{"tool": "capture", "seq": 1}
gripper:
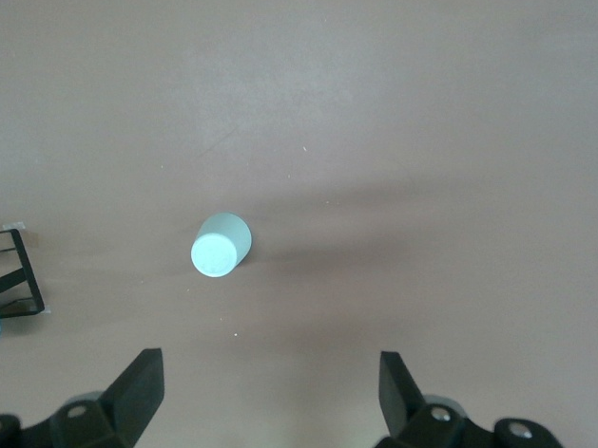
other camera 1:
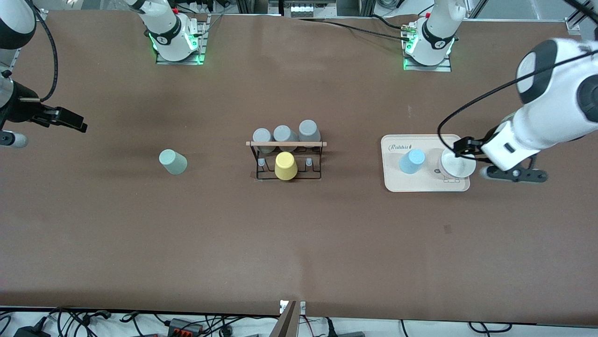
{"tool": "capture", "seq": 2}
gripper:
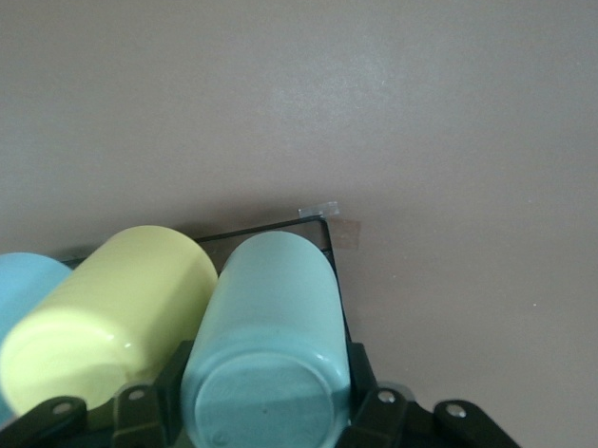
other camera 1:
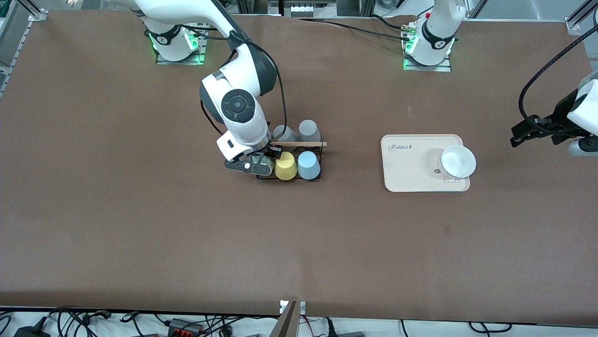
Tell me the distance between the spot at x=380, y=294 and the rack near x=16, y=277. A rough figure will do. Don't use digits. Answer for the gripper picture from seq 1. fifty-two centimetres
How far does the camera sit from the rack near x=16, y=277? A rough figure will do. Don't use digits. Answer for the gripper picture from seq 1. fifty-two centimetres
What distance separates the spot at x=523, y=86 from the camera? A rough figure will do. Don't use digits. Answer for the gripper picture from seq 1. forty-eight centimetres
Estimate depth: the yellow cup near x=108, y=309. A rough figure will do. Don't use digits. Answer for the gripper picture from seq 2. fourteen centimetres
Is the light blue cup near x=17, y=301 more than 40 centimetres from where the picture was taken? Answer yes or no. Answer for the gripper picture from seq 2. no
